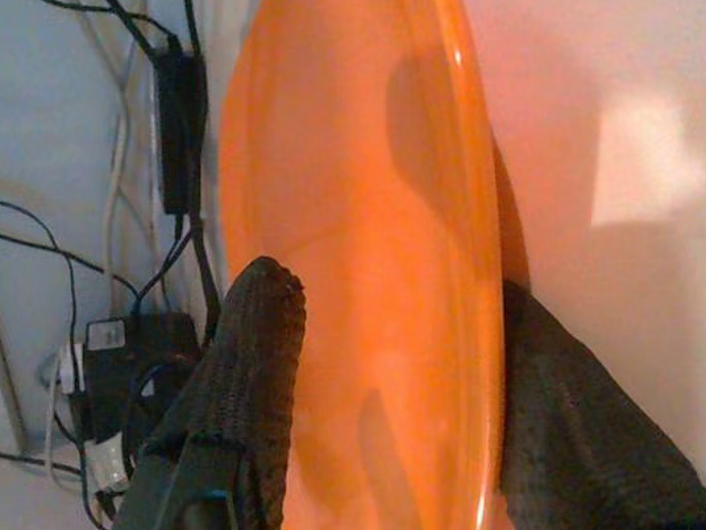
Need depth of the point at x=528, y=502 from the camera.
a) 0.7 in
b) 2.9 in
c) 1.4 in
b)
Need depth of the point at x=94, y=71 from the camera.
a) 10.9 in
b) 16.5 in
b)
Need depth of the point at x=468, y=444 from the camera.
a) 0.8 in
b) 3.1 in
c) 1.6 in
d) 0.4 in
b)
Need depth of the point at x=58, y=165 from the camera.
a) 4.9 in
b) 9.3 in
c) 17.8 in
c)
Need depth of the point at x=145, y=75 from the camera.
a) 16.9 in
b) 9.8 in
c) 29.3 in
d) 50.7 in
a)
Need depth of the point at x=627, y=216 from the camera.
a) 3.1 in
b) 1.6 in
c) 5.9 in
a)
